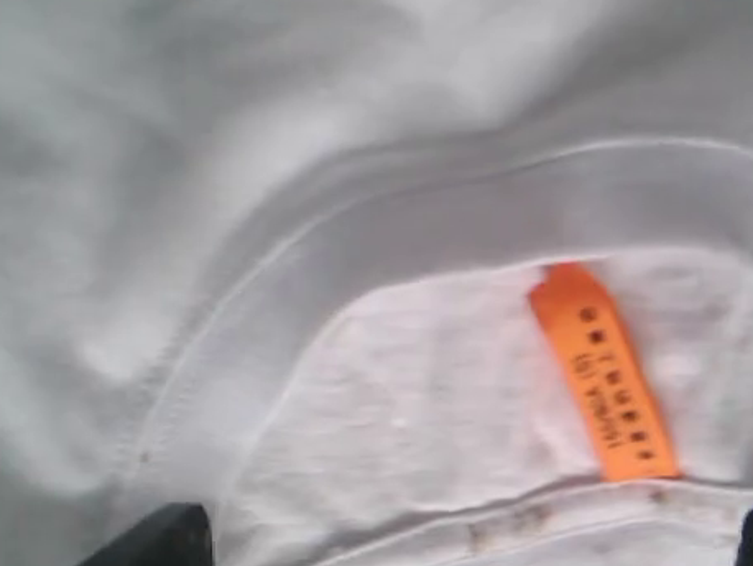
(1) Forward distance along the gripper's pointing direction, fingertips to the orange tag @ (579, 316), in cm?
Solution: About 3.2cm
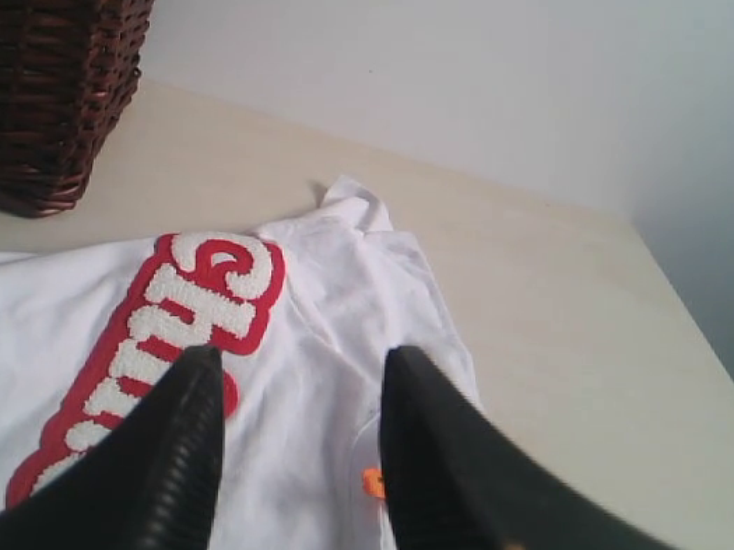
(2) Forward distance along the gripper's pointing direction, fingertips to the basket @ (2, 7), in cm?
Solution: About 31.4cm
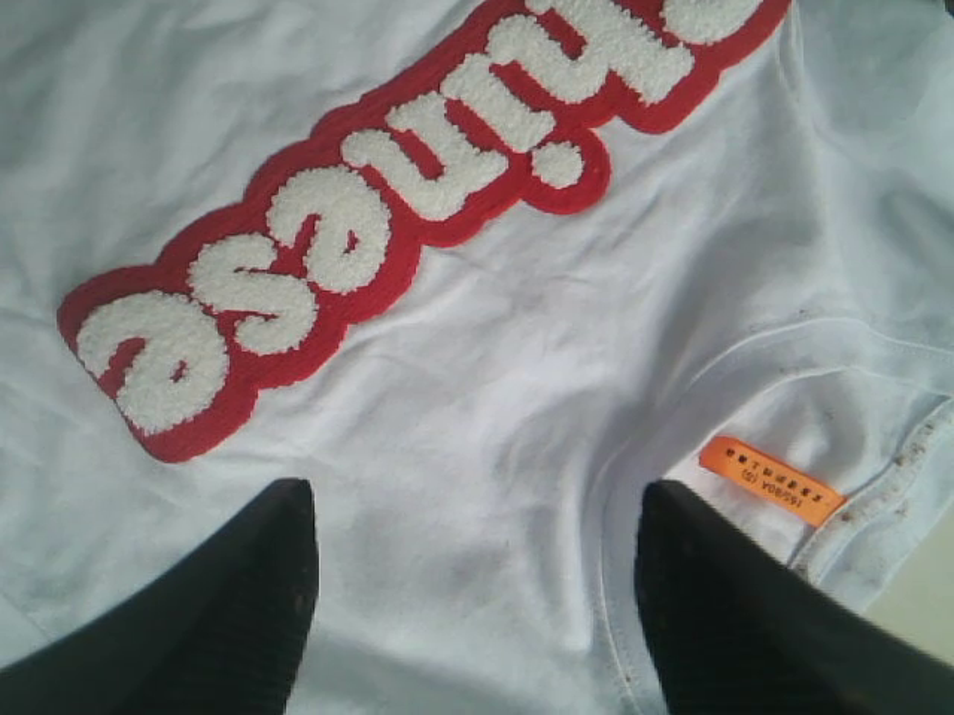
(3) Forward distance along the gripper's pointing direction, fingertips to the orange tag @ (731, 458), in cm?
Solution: About 11.3cm
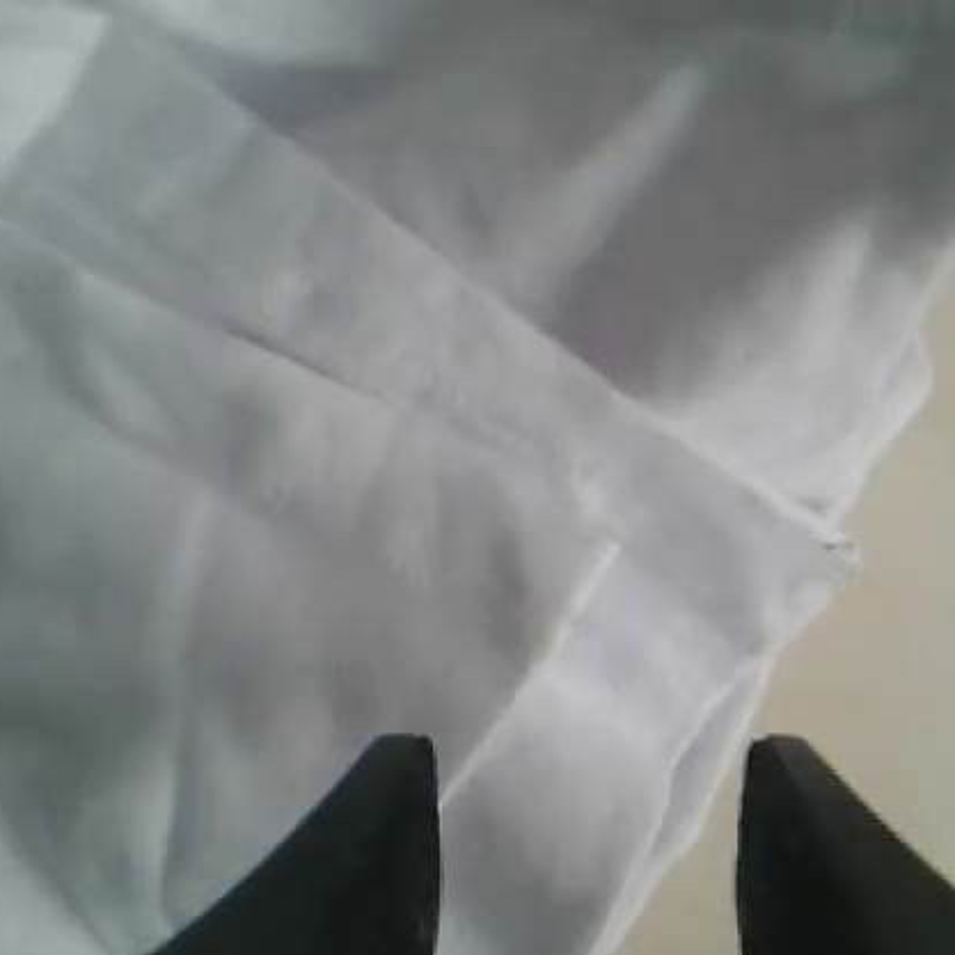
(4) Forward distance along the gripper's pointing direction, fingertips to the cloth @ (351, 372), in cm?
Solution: About 5.5cm
